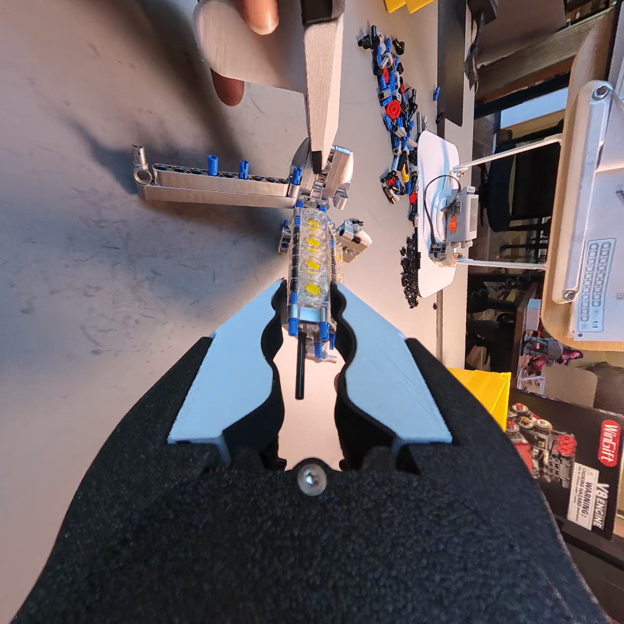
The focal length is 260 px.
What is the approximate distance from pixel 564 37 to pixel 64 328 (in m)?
2.801

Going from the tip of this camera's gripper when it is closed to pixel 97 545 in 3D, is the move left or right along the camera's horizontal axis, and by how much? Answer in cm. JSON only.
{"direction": "left", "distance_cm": 3.8}

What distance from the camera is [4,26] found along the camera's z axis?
9.9 cm

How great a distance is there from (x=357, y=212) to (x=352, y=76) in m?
0.118

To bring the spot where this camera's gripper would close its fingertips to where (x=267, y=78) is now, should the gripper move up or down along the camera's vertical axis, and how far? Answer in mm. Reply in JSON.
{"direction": "up", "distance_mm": 90}

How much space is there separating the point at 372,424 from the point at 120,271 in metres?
0.139

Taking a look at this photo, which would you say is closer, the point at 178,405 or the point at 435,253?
the point at 178,405

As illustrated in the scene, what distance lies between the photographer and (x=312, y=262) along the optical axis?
0.144 meters

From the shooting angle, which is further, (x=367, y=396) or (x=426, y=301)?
(x=426, y=301)

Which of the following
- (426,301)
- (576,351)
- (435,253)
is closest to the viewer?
(435,253)

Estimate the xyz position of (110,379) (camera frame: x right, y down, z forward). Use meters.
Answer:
(-0.103, 0.035, 0.134)

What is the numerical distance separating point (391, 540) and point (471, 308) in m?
2.167

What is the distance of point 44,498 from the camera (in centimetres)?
12.0

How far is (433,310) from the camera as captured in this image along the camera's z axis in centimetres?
44.3

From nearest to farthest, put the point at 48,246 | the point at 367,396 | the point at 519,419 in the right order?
the point at 367,396 → the point at 48,246 → the point at 519,419

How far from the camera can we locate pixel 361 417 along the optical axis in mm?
68

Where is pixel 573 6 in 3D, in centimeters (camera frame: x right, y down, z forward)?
(388.7, -453.4, 389.2)

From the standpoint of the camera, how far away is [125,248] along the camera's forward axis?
133mm

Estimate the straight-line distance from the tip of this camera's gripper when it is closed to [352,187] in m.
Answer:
0.155

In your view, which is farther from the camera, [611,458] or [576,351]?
[576,351]

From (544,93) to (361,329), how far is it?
7.103 feet

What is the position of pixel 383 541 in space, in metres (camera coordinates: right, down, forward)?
(0.012, 0.038, 0.044)

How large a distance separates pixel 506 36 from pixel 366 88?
2390mm

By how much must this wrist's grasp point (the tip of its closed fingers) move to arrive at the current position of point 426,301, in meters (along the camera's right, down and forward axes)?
(0.183, -0.002, 0.265)

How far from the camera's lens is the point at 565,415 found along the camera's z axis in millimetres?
465

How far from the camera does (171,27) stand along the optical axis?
0.449 feet

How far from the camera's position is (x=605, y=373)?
1453 mm
